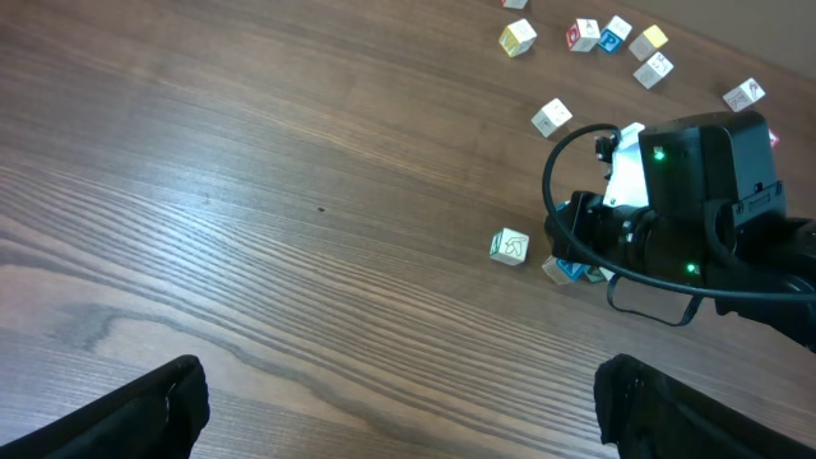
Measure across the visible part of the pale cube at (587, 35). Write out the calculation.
Physical span ≈ 4.2 cm
Edge pixels: (566, 35), (599, 35)
Span in pixels = 599 − 566 = 33 px
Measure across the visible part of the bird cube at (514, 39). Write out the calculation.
Physical span ≈ 4.2 cm
Edge pixels: (503, 47), (532, 28)
Span in pixels = √((532 − 503)² + (47 − 28)²) = 35 px
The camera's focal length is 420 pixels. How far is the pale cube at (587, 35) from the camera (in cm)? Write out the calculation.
Depth = focal length × physical span / span in pixels = 420 × 4.2 / 33 = 53.5 cm
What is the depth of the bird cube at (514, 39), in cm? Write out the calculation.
Depth = focal length × physical span / span in pixels = 420 × 4.2 / 35 = 50.4 cm
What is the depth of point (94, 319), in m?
0.377
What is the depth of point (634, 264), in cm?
33.8
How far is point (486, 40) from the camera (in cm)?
54.7
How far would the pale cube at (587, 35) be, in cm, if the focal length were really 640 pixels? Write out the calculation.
Depth = focal length × physical span / span in pixels = 640 × 4.2 / 33 = 81.5 cm
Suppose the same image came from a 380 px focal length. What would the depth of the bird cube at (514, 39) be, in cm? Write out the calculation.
Depth = focal length × physical span / span in pixels = 380 × 4.2 / 35 = 45.6 cm
